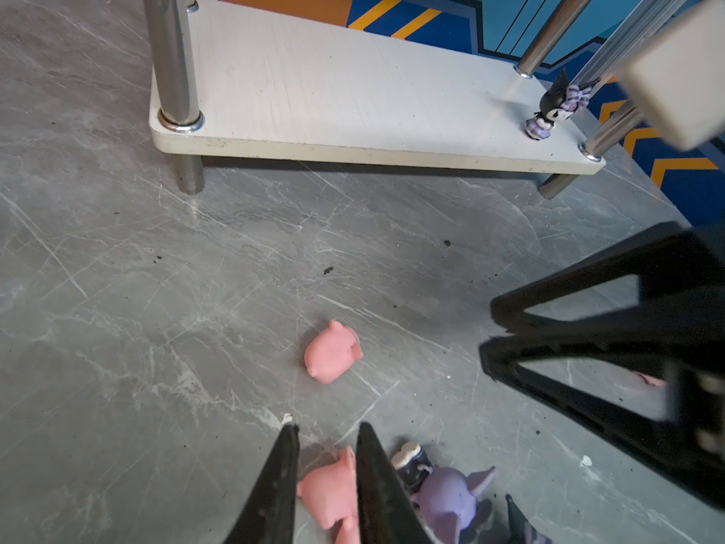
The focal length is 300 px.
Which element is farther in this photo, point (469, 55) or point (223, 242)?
point (469, 55)

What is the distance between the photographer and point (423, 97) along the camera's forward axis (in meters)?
0.340

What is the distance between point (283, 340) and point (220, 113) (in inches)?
6.75

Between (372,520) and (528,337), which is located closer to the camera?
(372,520)

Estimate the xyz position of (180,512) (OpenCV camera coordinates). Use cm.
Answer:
(-10.2, 12.5, 16.1)

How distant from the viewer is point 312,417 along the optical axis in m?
0.210

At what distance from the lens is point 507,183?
44.0cm

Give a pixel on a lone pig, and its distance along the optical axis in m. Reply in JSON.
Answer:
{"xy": [333, 351], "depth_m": 0.211}

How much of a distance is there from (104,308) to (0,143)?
0.170 meters

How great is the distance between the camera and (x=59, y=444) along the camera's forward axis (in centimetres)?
15.2

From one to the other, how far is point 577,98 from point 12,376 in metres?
0.503

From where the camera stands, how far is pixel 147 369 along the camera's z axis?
0.603 ft

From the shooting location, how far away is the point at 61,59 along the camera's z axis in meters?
0.271

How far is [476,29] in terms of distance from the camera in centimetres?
59.0

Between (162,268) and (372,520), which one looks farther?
(162,268)

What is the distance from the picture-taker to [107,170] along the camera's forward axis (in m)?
0.235

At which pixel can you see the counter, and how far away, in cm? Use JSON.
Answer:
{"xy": [91, 282], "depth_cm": 19.3}

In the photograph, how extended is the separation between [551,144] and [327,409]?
1.240ft

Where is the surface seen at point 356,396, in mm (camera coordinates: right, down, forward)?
(-6, 86, 228)
